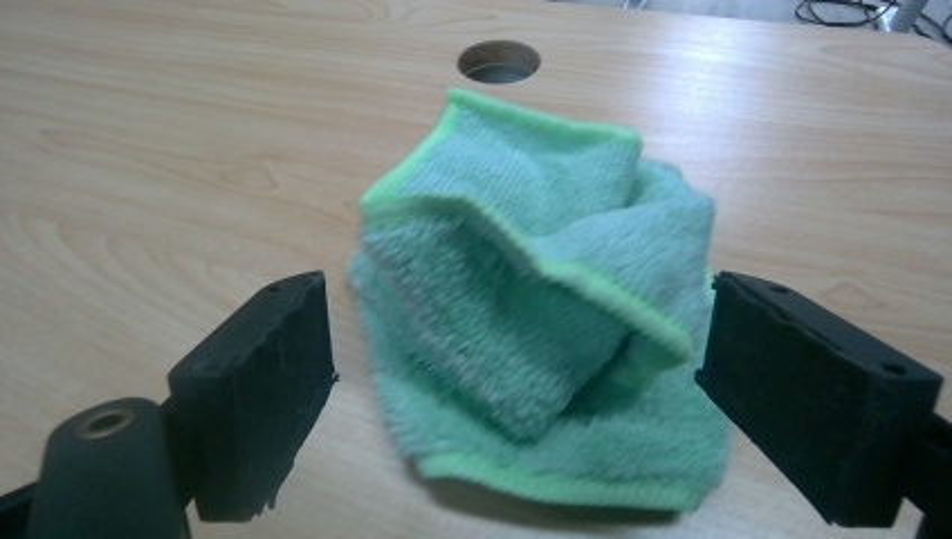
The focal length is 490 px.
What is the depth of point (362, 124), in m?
0.259
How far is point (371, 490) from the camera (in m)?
0.146
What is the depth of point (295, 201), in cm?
22.5
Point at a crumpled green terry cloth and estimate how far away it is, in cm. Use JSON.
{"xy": [539, 304], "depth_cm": 13.2}
